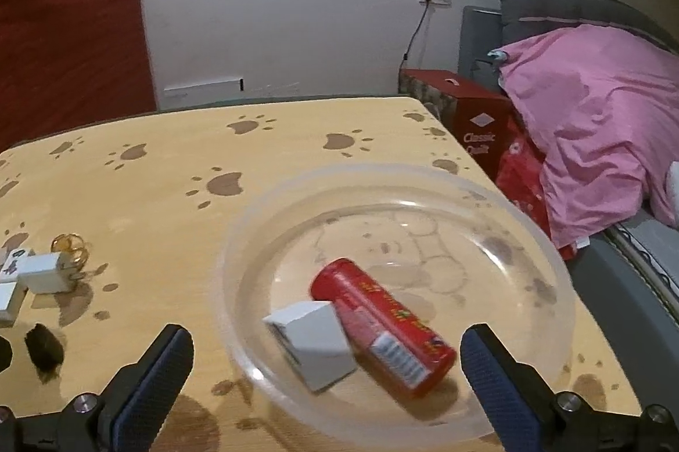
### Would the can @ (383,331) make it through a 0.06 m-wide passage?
yes

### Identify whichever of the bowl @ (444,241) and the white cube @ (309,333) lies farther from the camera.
bowl

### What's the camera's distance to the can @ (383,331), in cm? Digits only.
17.8

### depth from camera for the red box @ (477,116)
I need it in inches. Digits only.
48.9

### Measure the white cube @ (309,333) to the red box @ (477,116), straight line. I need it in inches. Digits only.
51.2

